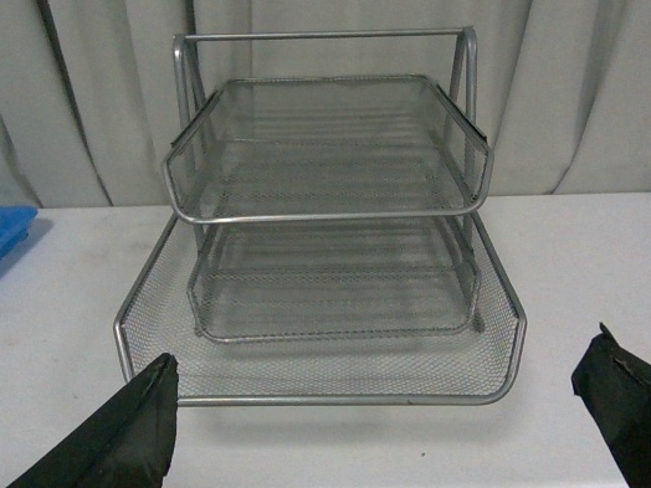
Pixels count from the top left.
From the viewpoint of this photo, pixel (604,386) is 0.09 m away.
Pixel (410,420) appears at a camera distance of 0.40 m.
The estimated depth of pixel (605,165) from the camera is 0.71 m.
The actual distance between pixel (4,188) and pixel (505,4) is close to 0.74 m.
